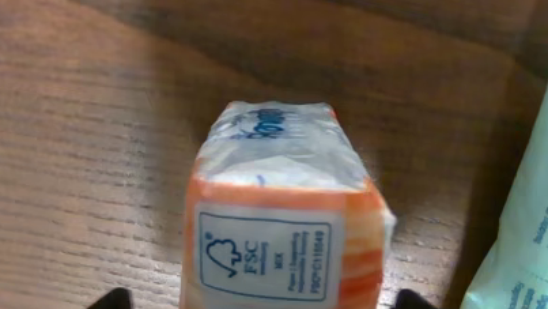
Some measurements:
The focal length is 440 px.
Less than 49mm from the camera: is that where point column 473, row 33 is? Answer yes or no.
No.
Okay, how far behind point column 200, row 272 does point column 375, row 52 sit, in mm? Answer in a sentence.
Along the optical axis, point column 375, row 52 is offset behind point column 200, row 272 by 29mm.
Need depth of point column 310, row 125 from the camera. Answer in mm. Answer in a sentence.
The camera's distance to point column 310, row 125 comes out to 91mm.
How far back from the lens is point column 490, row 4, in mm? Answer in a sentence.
The range from the camera to point column 490, row 4 is 93mm.
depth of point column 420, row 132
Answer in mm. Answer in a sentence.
From the viewpoint of this photo, point column 420, row 132 is 102mm away.
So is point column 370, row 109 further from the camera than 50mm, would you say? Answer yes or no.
Yes.
